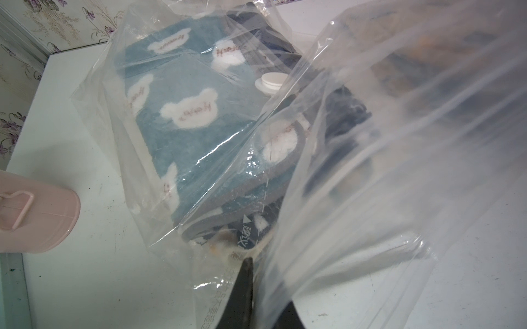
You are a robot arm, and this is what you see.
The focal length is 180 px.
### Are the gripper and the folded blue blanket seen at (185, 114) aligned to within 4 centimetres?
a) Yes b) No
b)

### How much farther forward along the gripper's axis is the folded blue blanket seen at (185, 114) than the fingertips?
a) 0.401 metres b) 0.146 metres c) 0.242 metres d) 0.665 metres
b)

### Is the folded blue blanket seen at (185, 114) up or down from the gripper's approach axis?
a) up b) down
a)

